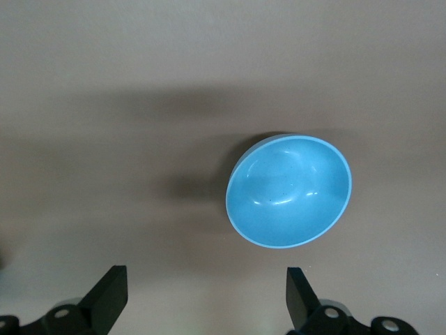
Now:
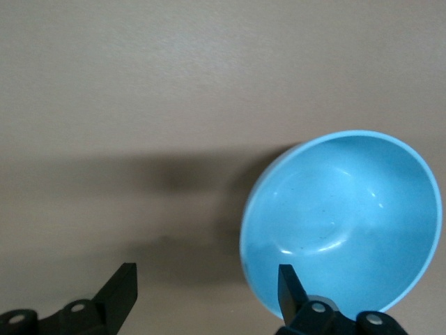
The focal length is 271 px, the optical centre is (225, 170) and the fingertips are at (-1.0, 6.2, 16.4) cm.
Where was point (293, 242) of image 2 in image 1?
[263, 196]
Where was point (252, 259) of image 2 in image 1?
[234, 207]
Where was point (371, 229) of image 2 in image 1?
[313, 189]
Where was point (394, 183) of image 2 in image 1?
[326, 164]
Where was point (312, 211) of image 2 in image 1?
[277, 177]
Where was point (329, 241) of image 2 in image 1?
[288, 196]
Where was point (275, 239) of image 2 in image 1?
[251, 194]
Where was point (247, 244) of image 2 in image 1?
[230, 199]
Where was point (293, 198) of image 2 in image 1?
[264, 168]
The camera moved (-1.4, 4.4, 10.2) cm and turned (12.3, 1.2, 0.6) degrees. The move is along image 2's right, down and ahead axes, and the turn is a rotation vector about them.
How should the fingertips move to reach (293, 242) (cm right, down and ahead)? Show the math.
Same point in image 1: (263, 196)
Lens distortion: small
With the camera's turn undone = (263, 196) rotated by (-12.3, -1.2, -0.6) degrees = (259, 256)
Disparity in x = 259 − 293 = -34 px
Pixels from centre = 259 − 225 = 34 px
Depth = (focal length × move right − pixels from centre × move ahead) ÷ disparity = (271 × (-1.4) − 34 × 10.2) ÷ (-34) = (-379.4 − 346.8) ÷ (-34) = -726.2 ÷ (-34) = 21.4 cm
Right of the camera = (x − centre x) × depth ÷ focal length = (293 − 225) × 21.4 ÷ 271 = 5.4 cm
Down from the camera = (y − centre y) × depth ÷ focal length = (242 − 170) × 21.4 ÷ 271 = 5.7 cm
From the fingertips = (right, down, depth) − fingertips = (5.4, 5.7, 21.4) − (-1.0, 6.2, 16.4) = (6.4, -0.5, 5.0) cm
Between the fingers? no
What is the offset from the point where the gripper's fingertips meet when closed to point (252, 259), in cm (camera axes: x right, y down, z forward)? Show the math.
Same point in image 1: (234, 207)
Lens distortion: small
With the camera's turn undone = (234, 207) rotated by (-12.3, -1.2, -0.6) degrees = (229, 269)
Disparity in x = 229 − 252 = -23 px
Pixels from centre = 229 − 225 = 4 px
Depth = (focal length × move right − pixels from centre × move ahead) ÷ disparity = (271 × (-1.4) − 4 × 10.2) ÷ (-23) = (-379.4 − 40.8) ÷ (-23) = -420.2 ÷ (-23) = 18.3 cm
Right of the camera = (x − centre x) × depth ÷ focal length = (252 − 225) × 18.3 ÷ 271 = 1.8 cm
Down from the camera = (y − centre y) × depth ÷ focal length = (259 − 170) × 18.3 ÷ 271 = 6.0 cm
From the fingertips = (right, down, depth) − fingertips = (1.8, 6.0, 18.3) − (-1.0, 6.2, 16.4) = (2.8, -0.2, 1.9) cm
Between the fingers? no
